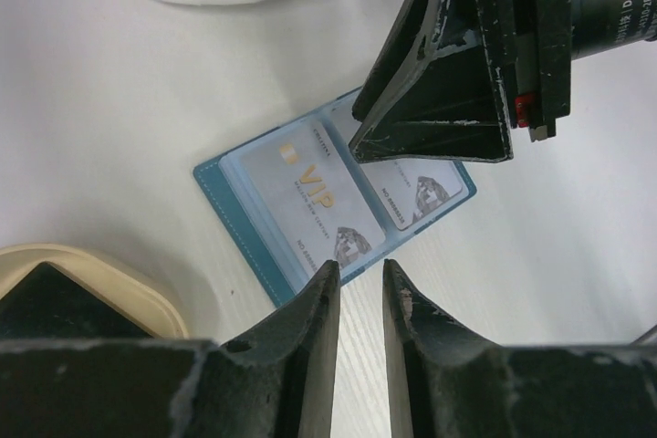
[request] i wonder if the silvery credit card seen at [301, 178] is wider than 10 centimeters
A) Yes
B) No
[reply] B
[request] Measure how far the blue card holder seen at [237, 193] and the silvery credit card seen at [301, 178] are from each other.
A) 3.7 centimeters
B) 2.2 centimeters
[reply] A
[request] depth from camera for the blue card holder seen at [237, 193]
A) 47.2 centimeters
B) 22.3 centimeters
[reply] B
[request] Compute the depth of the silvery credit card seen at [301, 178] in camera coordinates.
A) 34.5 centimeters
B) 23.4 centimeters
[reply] B
